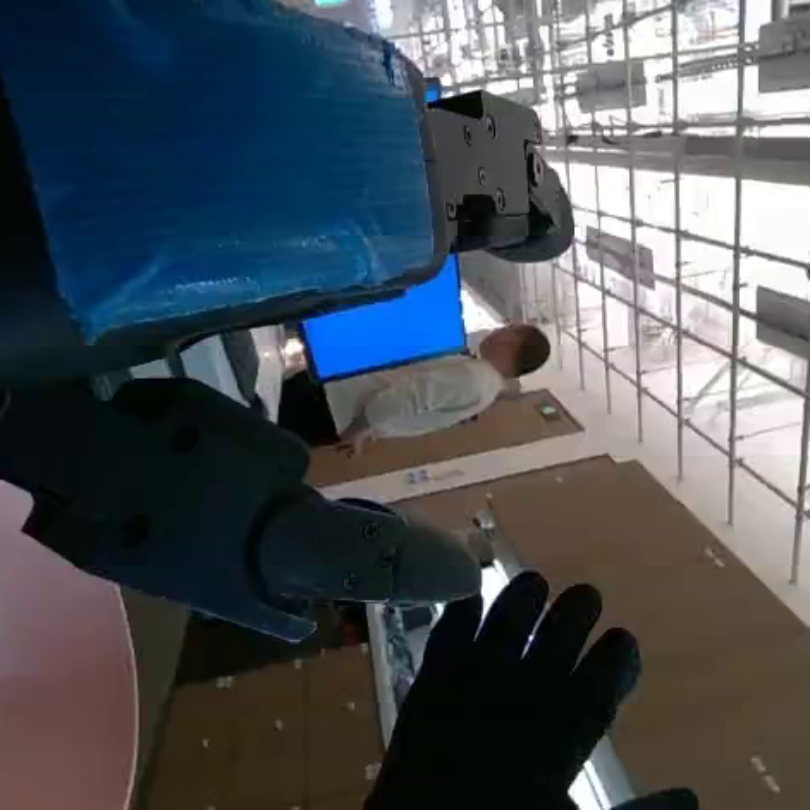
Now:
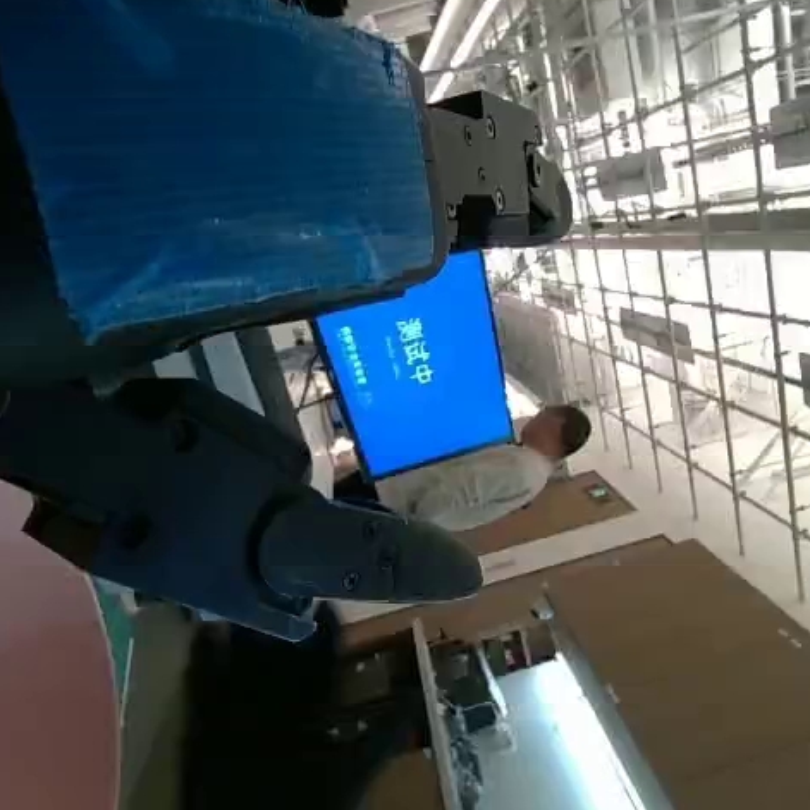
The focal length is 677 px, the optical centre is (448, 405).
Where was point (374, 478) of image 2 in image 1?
[322, 380]
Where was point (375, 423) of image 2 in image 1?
[326, 326]
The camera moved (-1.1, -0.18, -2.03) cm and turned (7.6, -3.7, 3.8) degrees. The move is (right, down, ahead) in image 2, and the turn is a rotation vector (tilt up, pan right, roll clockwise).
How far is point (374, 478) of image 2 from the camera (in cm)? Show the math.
Same point in image 1: (322, 380)
Lens distortion: small
Corrected for the turn = (322, 380) rotated by (-7.6, 3.7, -3.8) degrees = (368, 477)
Parallax in x = 368 - 374 = -6 px, too small to triangulate
Depth ≈ 149.6 cm
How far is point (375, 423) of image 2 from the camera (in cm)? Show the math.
Same point in image 1: (326, 326)
Lens distortion: small
Corrected for the turn = (326, 326) rotated by (-7.6, 3.7, -3.8) degrees = (369, 423)
Parallax in x = 369 - 375 = -6 px, too small to triangulate
Depth ≈ 142.7 cm
